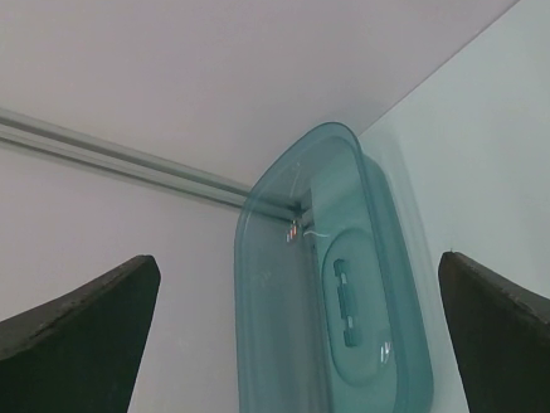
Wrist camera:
From the lens, point (23,247) is about 52.4 cm away.
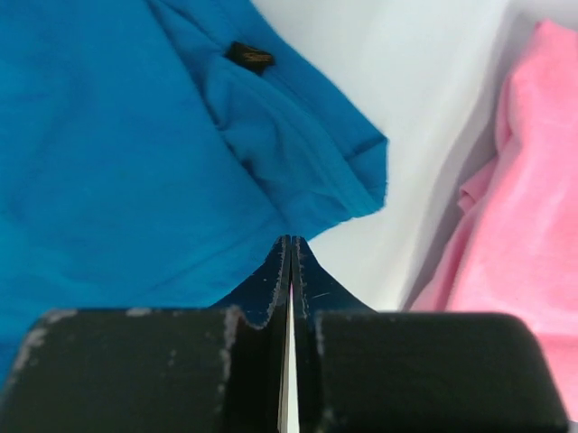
From the lens, point (434,159) is about 19.0 cm away.
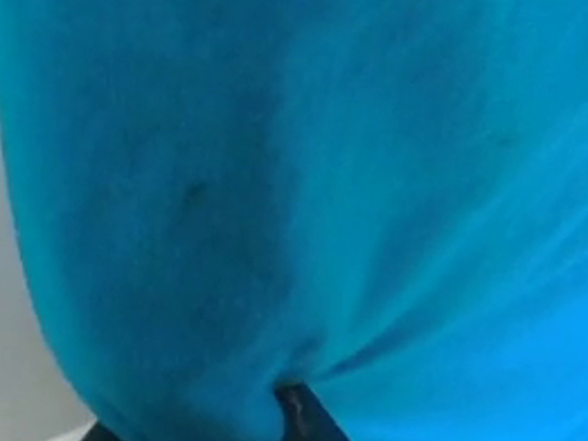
From the lens, point (505,388) is about 18.9 cm away.
